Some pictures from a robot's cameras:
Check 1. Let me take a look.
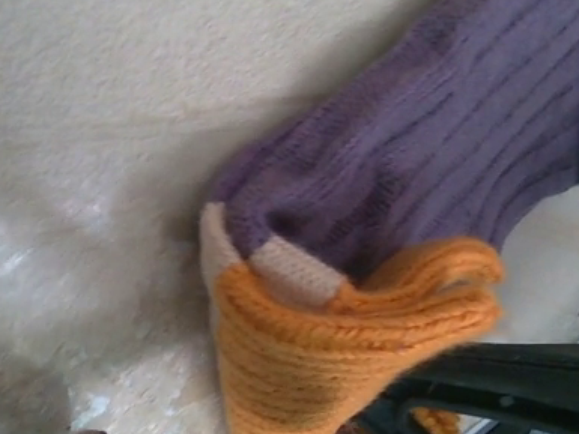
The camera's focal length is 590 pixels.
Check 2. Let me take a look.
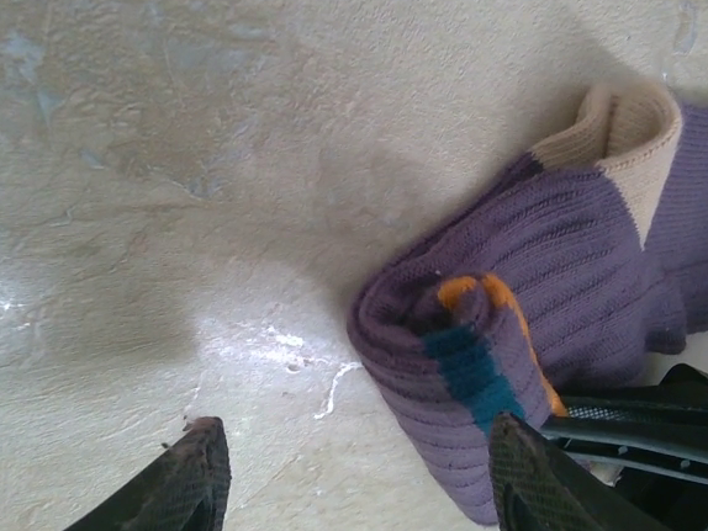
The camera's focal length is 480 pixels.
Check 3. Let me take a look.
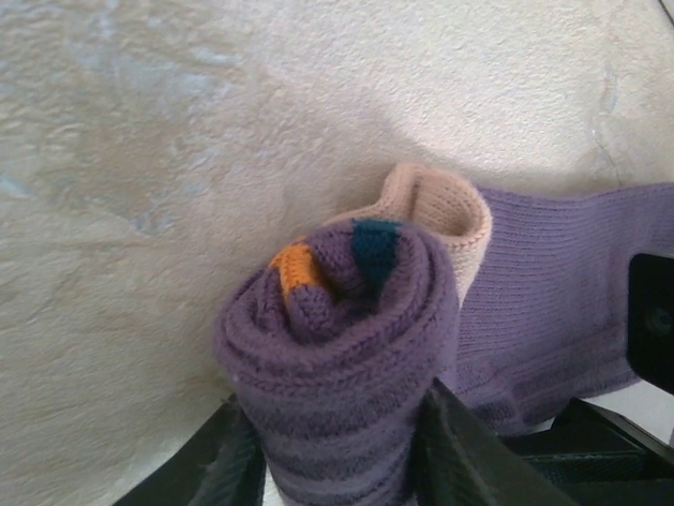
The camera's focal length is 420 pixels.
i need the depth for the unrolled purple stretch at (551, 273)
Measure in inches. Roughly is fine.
The camera is separated from the unrolled purple stretch at (551, 273) by 5 inches.

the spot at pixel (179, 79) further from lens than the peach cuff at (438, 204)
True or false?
False

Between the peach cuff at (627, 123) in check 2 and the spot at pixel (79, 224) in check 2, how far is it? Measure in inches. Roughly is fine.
The distance from the spot at pixel (79, 224) in check 2 to the peach cuff at (627, 123) in check 2 is 5 inches.

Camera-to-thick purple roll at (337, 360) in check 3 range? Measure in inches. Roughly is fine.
The thick purple roll at (337, 360) in check 3 is at a depth of 3 inches.

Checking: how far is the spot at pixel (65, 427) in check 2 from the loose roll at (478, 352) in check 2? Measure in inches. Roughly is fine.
From the spot at pixel (65, 427) in check 2 to the loose roll at (478, 352) in check 2 it is 4 inches.

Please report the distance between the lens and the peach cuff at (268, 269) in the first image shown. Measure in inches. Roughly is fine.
Along the camera's viewing axis, the peach cuff at (268, 269) in the first image shown is 4 inches out.

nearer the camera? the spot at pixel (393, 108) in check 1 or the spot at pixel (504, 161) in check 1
Weighing the spot at pixel (393, 108) in check 1 against the spot at pixel (504, 161) in check 1 for camera distance, the nearer is the spot at pixel (393, 108) in check 1.

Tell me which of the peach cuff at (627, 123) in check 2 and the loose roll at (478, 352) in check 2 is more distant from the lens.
Given the peach cuff at (627, 123) in check 2 and the loose roll at (478, 352) in check 2, the farther one from the lens is the peach cuff.

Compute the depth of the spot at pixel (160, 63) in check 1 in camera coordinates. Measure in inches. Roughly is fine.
The scene depth at the spot at pixel (160, 63) in check 1 is 3 inches.

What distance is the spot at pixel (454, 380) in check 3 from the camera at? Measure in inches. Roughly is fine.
The z-distance from the camera to the spot at pixel (454, 380) in check 3 is 5 inches.

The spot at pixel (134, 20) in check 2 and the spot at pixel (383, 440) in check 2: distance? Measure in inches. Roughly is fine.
A straight line from the spot at pixel (134, 20) in check 2 to the spot at pixel (383, 440) in check 2 would be 5 inches long.

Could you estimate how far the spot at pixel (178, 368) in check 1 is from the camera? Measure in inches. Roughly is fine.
The spot at pixel (178, 368) in check 1 lies at roughly 4 inches from the camera.

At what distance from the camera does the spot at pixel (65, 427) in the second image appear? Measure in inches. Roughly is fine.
The spot at pixel (65, 427) in the second image lies at roughly 4 inches from the camera.

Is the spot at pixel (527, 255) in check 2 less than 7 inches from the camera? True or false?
True

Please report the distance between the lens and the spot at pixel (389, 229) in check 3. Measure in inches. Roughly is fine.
The scene depth at the spot at pixel (389, 229) in check 3 is 3 inches.

